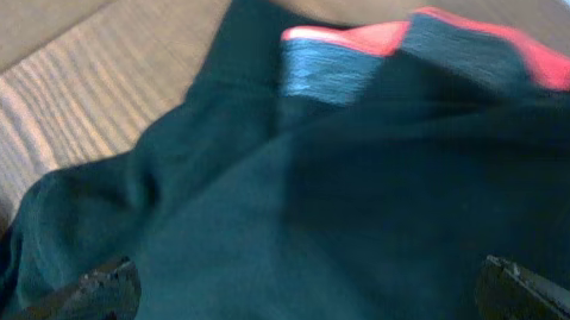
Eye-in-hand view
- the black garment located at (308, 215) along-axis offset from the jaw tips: 9.8 cm
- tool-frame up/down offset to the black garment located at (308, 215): down by 5.5 cm
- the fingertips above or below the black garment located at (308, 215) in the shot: below
